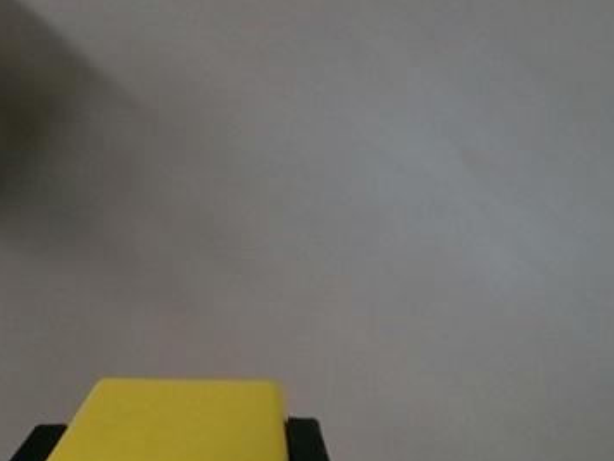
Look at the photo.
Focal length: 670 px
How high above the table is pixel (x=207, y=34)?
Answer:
Its height is 0 mm.
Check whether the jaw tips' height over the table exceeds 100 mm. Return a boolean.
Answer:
true
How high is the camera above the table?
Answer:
The camera is at 425 mm.
